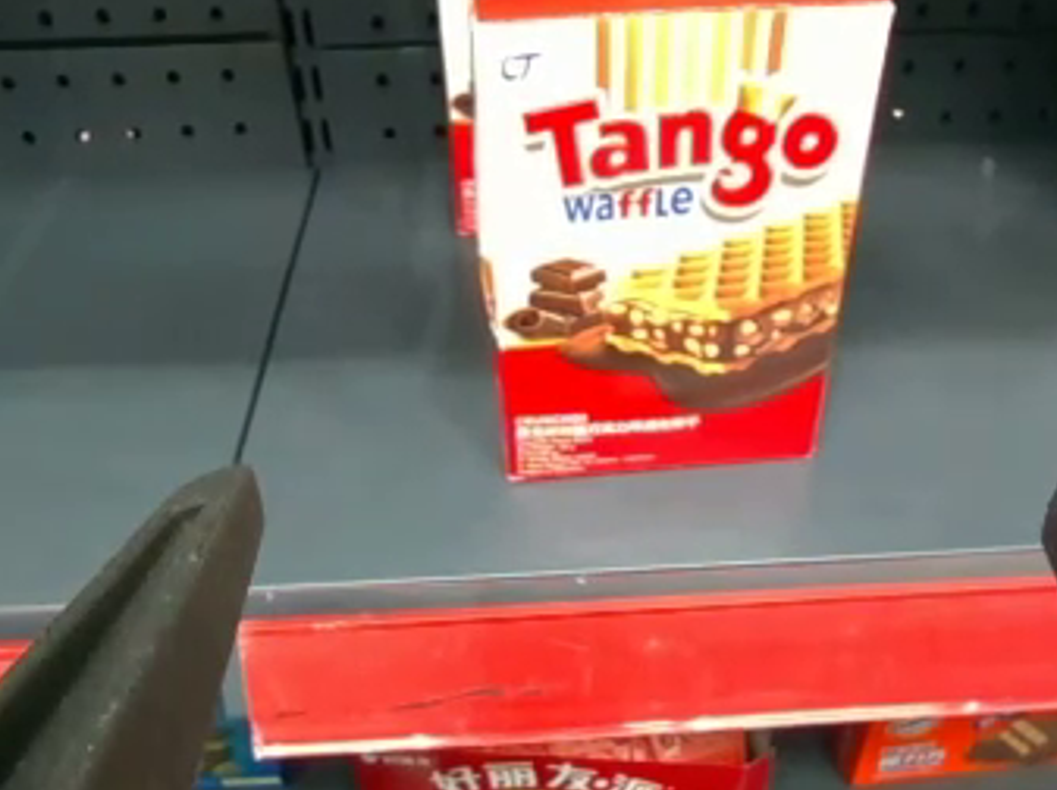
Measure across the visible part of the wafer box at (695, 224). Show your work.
Physical size ≈ 10.0 cm
Edge pixels: (475, 224), (857, 224)
Size in pixels = 857 − 475 = 382 px
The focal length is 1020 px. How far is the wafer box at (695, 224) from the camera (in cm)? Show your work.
Distance from the camera = focal length × physical size / size in pixels = 1020 × 10.0 / 382 = 26.7 cm
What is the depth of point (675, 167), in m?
0.253
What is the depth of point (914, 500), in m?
0.304
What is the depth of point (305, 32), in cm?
43.9
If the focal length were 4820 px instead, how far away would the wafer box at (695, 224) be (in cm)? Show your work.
Distance from the camera = focal length × physical size / size in pixels = 4820 × 10.0 / 382 = 126.2 cm
